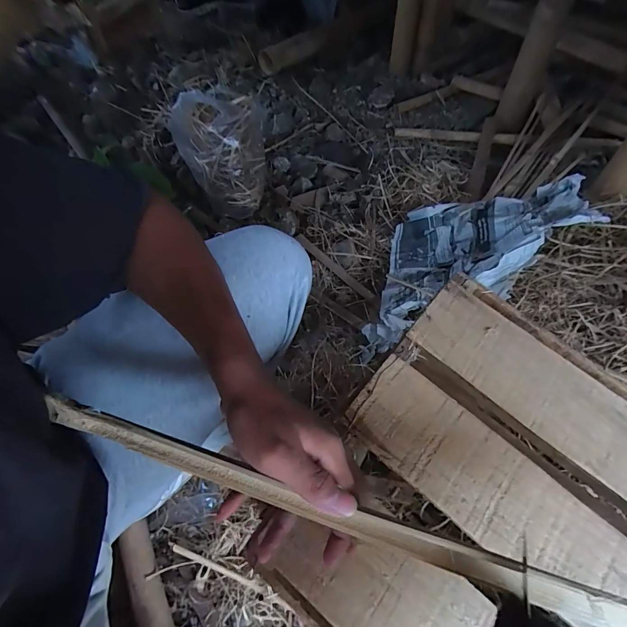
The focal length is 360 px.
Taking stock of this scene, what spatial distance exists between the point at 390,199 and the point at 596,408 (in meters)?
0.815

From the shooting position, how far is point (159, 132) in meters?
0.983

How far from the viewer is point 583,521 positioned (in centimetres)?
32.1

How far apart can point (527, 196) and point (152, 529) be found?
1.201 m

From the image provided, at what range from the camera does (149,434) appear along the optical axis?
0.281 m

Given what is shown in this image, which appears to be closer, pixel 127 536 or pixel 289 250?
pixel 289 250

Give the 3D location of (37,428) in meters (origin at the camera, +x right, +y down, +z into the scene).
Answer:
(-0.198, 0.083, 0.260)

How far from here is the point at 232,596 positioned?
0.608 metres

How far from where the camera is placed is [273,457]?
235mm

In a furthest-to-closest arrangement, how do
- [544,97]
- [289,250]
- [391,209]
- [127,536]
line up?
1. [544,97]
2. [391,209]
3. [127,536]
4. [289,250]

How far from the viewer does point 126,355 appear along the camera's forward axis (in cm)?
38.6

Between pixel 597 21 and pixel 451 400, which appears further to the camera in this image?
pixel 597 21

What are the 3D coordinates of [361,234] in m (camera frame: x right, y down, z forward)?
(0.138, -0.230, 1.050)

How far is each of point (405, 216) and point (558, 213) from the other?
36.2cm

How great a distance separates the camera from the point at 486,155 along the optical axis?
120.1 cm

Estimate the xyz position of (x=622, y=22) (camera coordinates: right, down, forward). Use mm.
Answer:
(1143, -1076, 1340)

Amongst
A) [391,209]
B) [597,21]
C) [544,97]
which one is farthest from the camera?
[597,21]

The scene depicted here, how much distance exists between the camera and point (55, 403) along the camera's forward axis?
295 millimetres

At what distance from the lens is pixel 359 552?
297mm

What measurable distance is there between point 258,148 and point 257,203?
0.145m

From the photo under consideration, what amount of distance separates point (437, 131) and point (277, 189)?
0.649m

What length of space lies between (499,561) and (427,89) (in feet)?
5.558

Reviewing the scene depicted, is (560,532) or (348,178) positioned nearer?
(560,532)
